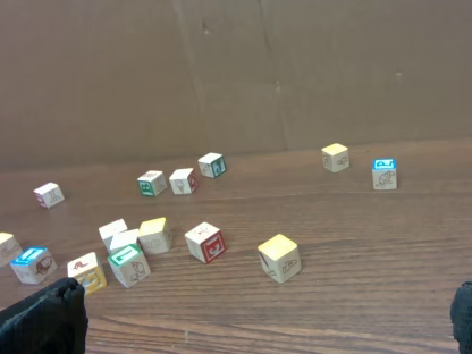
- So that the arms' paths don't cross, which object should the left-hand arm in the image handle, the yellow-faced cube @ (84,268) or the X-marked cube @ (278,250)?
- The yellow-faced cube.
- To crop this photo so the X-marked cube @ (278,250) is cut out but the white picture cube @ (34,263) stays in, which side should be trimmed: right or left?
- Right.
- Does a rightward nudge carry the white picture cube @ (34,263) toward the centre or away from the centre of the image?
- Toward the centre.
